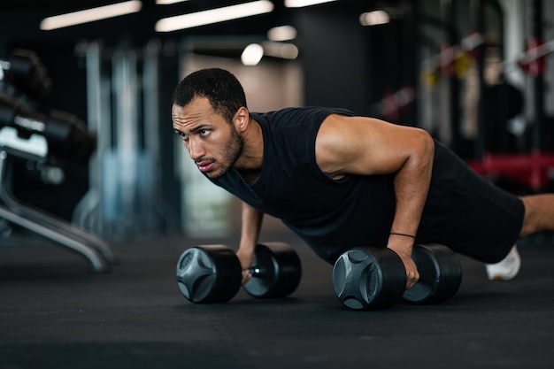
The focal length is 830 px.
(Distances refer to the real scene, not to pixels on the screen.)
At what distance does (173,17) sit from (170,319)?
6.67 metres

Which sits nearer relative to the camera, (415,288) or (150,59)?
(415,288)

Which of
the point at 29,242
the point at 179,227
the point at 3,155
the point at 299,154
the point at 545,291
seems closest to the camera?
the point at 299,154

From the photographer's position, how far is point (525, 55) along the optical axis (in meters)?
5.55

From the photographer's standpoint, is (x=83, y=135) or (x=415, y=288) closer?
(x=415, y=288)

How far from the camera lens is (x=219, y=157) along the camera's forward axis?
205 cm

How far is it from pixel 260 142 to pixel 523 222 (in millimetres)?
1021

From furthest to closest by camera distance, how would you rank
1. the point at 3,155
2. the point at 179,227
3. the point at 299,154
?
the point at 179,227, the point at 3,155, the point at 299,154

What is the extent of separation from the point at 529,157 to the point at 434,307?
3.46 metres

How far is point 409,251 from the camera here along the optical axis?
212 centimetres

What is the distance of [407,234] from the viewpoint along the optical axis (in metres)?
2.12

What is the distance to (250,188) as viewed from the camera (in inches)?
85.6

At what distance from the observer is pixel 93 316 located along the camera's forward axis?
2.09 meters

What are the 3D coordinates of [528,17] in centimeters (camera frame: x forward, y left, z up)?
(791, -240, 160)

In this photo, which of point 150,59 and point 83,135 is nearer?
point 83,135

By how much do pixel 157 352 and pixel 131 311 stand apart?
28.7 inches

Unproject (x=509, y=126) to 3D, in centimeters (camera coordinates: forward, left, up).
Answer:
(680, -191, 48)

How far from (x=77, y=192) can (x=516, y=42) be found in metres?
4.60

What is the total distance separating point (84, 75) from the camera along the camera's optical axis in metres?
8.46

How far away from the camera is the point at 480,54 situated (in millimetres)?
5938

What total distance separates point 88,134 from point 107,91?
13.2 ft

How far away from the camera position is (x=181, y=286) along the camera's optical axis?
2.34m

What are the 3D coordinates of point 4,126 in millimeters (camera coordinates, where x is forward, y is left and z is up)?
(3682, 1209, 256)
